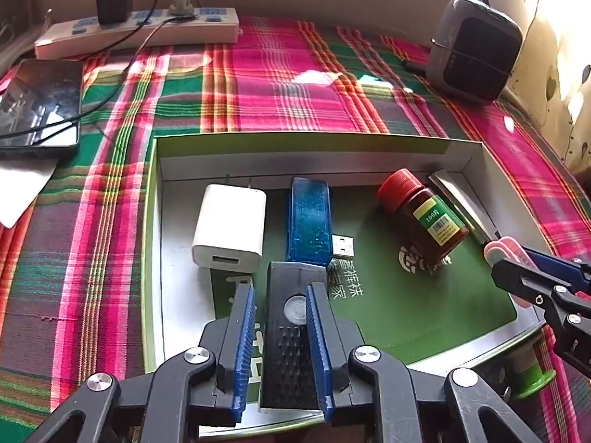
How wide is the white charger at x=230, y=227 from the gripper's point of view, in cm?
3.2 centimeters
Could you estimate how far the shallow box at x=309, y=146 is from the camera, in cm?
19.0 centimeters
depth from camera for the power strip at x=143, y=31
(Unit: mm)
299 millimeters
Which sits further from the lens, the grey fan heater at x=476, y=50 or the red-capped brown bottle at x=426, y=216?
the grey fan heater
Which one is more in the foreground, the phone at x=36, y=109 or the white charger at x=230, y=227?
the white charger
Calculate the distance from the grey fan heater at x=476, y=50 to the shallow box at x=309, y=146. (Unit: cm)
28.8 centimeters
